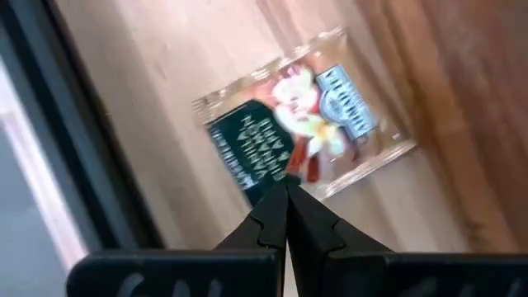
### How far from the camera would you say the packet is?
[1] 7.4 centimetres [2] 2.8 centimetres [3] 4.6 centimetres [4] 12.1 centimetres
[4]

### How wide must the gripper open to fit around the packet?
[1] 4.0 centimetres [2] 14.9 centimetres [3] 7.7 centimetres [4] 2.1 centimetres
[3]

